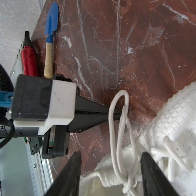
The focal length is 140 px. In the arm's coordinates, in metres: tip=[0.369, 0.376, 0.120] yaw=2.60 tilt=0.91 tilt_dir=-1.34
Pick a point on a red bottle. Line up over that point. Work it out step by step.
Red bottle: at (29, 60)
Spot straight below the gripper: (150, 138)
Gap right in the image ≈ -0.392 m
Gap up in the image ≈ 0.151 m
Image right, in the arm's axes = (cos(yaw), sin(yaw)) = (cos(2.60), sin(2.60)) = (-0.857, 0.516)
Image up, in the arm's axes = (-sin(yaw), cos(yaw)) = (-0.516, -0.857)
Move = gap right · image right + gap up · image up = -0.392 · (-0.857, 0.516) + 0.151 · (-0.516, -0.857) = (0.258, -0.332) m
New position = tip + move = (0.369, 0.376) + (0.258, -0.332) = (0.627, 0.044) m
Length of the move = √(0.258² + (-0.332)²) = 0.420 m
Lined up before the move (within 0.02 m)? 0.420 ≥ 0.02, so no
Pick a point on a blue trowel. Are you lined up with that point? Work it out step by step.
Blue trowel: at (51, 26)
Spot straight below the gripper: (150, 138)
Gap right in the image ≈ -0.308 m
Gap up in the image ≈ 0.233 m
Image right, in the arm's axes = (cos(yaw), sin(yaw)) = (cos(2.60), sin(2.60)) = (-0.857, 0.516)
Image up, in the arm's axes = (-sin(yaw), cos(yaw)) = (-0.516, -0.857)
Move = gap right · image right + gap up · image up = -0.308 · (-0.857, 0.516) + 0.233 · (-0.516, -0.857) = (0.144, -0.359) m
New position = tip + move = (0.369, 0.376) + (0.144, -0.359) = (0.513, 0.017) m
Length of the move = √(0.144² + (-0.359)²) = 0.387 m
Lined up (within 0.02 m)? 0.387 ≥ 0.02, so no
